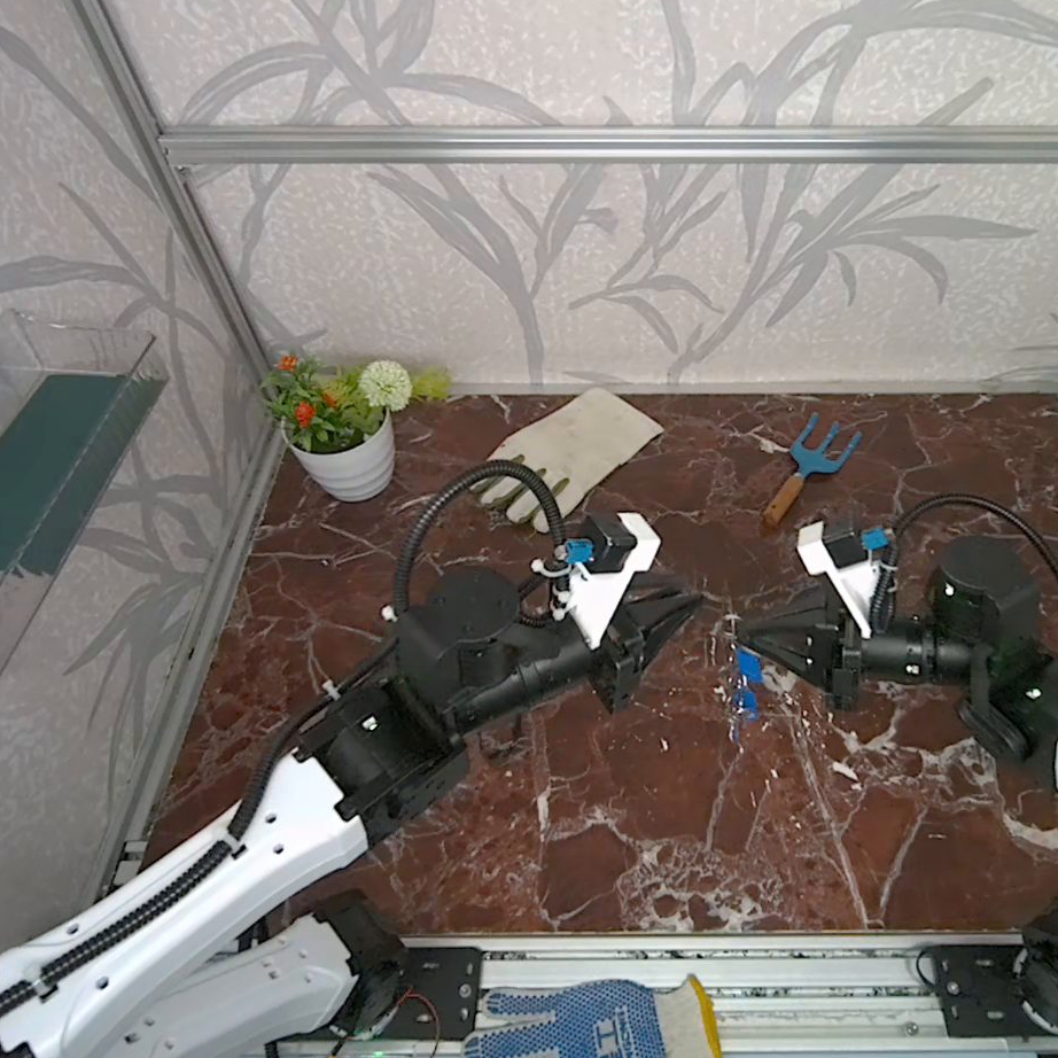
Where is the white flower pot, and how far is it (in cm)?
(359, 472), 105.9 cm
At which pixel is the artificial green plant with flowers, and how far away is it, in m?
(334, 405), 0.997 m
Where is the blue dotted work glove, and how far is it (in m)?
(631, 1036), 0.725 m
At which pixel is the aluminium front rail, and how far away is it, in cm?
(811, 1033), 74.1 cm
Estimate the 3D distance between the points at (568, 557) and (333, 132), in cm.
68.3
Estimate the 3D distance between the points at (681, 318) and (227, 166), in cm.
60.1
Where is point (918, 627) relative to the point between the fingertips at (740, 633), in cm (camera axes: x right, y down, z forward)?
13.3, -1.6, -5.3
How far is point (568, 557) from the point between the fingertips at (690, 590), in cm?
15.1
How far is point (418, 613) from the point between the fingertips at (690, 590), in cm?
23.0
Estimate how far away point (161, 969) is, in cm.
43.8
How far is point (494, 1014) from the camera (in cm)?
73.7
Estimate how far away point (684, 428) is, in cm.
120.5
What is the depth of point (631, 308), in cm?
118.3
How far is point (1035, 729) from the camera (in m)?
0.58
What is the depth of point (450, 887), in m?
0.81
